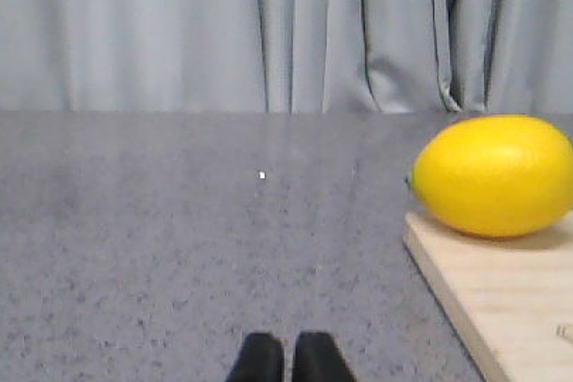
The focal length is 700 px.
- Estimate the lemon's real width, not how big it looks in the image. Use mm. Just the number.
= 71
